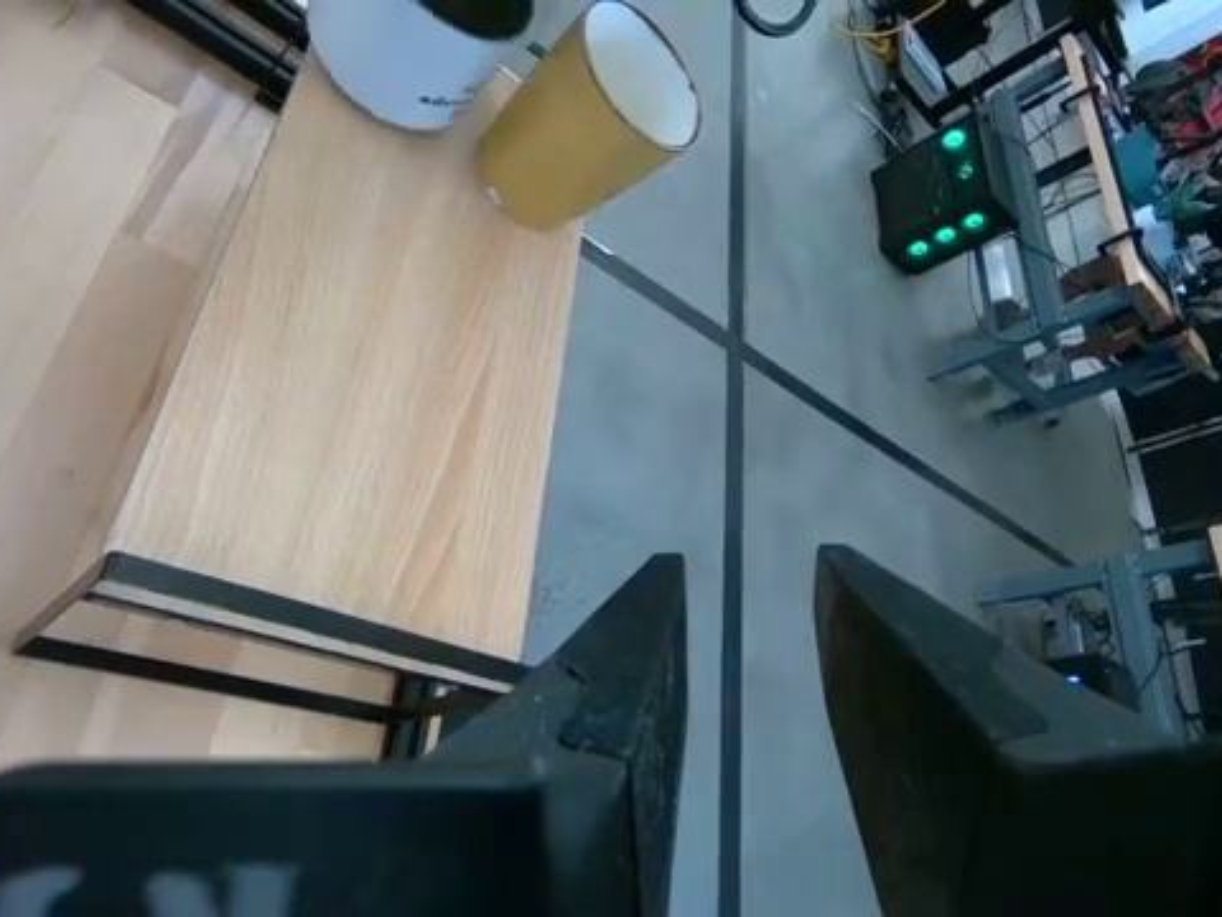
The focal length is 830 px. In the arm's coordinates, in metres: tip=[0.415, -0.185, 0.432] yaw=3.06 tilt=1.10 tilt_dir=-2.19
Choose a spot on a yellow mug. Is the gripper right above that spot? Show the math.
Yellow mug: at (596, 123)
Where the gripper would land: (6, 818)
Error right in the image ≈ 0.116 m
Error up in the image ≈ 0.342 m
Image right, in the arm's axes = (cos(yaw), sin(yaw)) = (cos(3.06), sin(3.06)) = (-0.997, 0.082)
Image up, in the arm's axes = (-sin(yaw), cos(yaw)) = (-0.082, -0.997)
Move = error right × image right + error up × image up = 0.116 × (-0.997, 0.082) + 0.342 × (-0.082, -0.997) = (-0.144, -0.331) m
Goal = tip + move = (0.415, -0.185) + (-0.144, -0.331) = (0.271, -0.516) m
Length of the move = √((-0.144)² + (-0.331)²) = 0.361 m
Lined up (within 0.02 m)? 0.361 ≥ 0.02, so no
